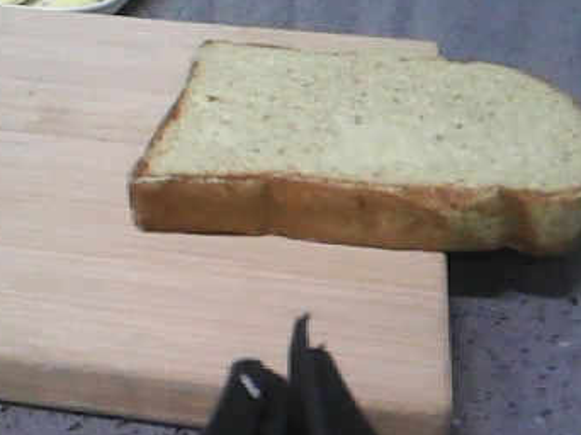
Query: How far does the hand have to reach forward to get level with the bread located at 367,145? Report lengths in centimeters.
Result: 15.1cm.
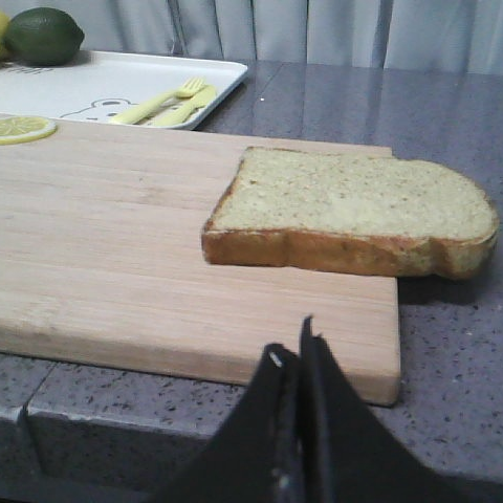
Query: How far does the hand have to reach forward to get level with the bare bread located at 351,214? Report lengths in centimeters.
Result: 14.7cm.
